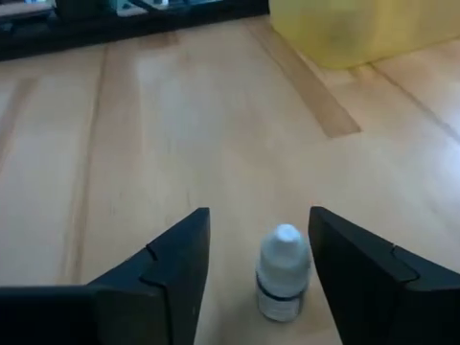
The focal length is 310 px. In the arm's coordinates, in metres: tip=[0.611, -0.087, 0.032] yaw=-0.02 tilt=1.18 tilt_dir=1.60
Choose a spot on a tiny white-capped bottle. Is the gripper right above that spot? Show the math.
Tiny white-capped bottle: at (281, 273)
Where the gripper would land: (272, 269)
Error right in the picture ≈ 0.002 m
Error up in the picture ≈ -0.020 m
Picture right, in the arm's axes = (cos(yaw), sin(yaw)) = (cos(-0.02), sin(-0.02)) = (1.000, -0.020)
Picture up, in the arm's axes = (-sin(yaw), cos(yaw)) = (0.020, 1.000)
Move = error right × picture right + error up × picture up = 0.002 × (1.000, -0.020) + (-0.020) × (0.020, 1.000) = (0.002, -0.020) m
Target = tip + move = (0.611, -0.087) + (0.002, -0.020) = (0.613, -0.107) m
Distance to move = √(0.002² + (-0.020)²) = 0.02010 m
Lined up (within 0.02 m)? 0.02010 ≥ 0.02, so no
